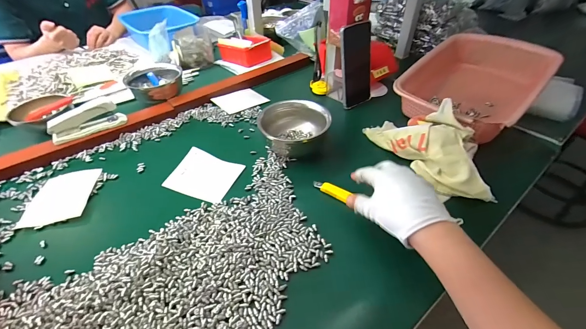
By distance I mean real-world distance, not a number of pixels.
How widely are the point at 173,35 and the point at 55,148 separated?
17.96 inches

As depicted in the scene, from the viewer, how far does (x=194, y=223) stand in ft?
1.29

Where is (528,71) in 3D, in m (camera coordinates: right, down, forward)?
(0.482, -0.189, 0.561)

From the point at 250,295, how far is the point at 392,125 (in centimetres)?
40.6

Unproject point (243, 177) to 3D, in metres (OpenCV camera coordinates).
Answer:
(-0.084, 0.022, 0.466)

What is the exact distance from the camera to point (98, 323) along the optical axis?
29.3 centimetres

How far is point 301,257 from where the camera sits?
352 mm

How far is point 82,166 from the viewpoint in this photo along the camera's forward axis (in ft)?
1.65

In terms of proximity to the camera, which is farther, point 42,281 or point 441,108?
point 441,108

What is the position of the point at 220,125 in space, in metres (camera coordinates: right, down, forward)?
(-0.154, -0.083, 0.587)

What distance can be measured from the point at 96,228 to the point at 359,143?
535mm

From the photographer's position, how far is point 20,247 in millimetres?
382

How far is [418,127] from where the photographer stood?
464 millimetres

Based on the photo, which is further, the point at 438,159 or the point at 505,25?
the point at 505,25

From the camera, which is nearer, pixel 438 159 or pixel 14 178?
pixel 438 159

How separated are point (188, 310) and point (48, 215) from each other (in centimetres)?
29.0

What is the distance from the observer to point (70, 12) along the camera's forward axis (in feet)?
3.38

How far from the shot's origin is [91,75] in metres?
0.74

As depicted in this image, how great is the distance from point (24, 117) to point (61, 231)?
332mm

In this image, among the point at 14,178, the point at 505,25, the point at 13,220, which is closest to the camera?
the point at 13,220

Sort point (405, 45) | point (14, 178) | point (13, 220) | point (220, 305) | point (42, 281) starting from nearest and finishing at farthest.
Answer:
point (220, 305)
point (42, 281)
point (13, 220)
point (14, 178)
point (405, 45)

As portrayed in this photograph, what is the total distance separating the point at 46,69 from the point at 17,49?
354mm

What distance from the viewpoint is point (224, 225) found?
38.9 centimetres
